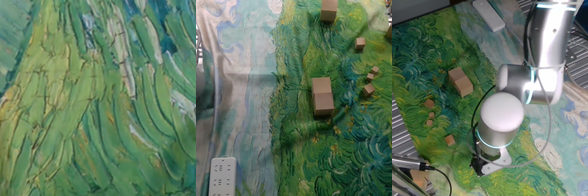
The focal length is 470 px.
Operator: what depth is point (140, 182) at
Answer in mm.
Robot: Close to 314mm.
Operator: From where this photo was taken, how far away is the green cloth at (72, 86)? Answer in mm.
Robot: It's about 314mm away.
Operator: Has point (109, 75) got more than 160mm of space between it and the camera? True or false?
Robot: true
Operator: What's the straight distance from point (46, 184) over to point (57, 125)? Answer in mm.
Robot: Looks like 40mm.
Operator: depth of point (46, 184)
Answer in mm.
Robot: Depth: 307mm.
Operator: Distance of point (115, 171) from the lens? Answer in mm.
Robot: Around 312mm.
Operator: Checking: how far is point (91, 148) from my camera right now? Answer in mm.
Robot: Point (91, 148) sits about 312mm away.
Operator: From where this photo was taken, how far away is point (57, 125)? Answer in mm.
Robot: The camera is 311mm from point (57, 125).
